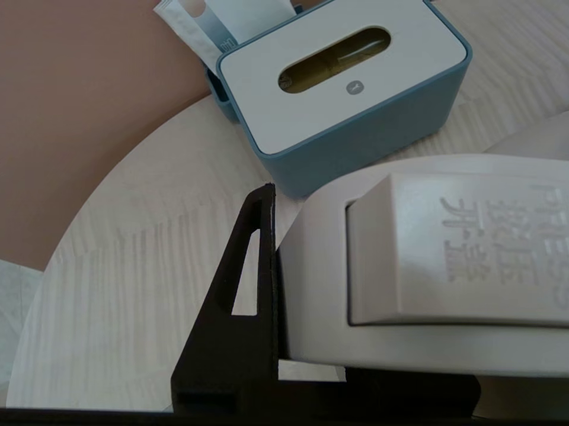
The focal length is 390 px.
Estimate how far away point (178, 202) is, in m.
0.396
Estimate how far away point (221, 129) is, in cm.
41.8
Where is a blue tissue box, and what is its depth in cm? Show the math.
Pixel: (342, 94)
Edges: (243, 128), (450, 24)
Size in the image = √((450 - 243)² + (128 - 24)²) = 232 px
True size ≈ 17.3 cm
Depth = focal length × true size / size in the image = 390 × 17.3 / 232 = 29.1 cm
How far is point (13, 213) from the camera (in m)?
0.523
